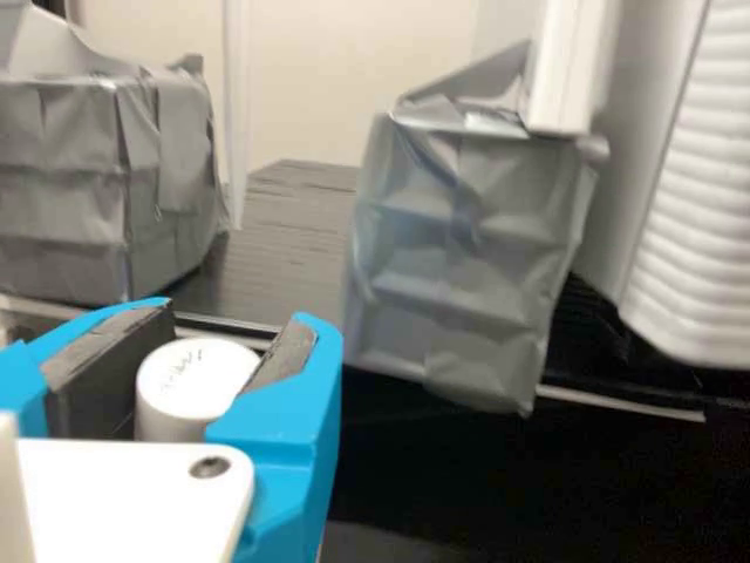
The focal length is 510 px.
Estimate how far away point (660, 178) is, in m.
0.19
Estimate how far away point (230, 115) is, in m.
0.20
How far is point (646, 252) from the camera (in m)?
0.20
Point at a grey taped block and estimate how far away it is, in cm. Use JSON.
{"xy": [469, 270], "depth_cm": 20.4}
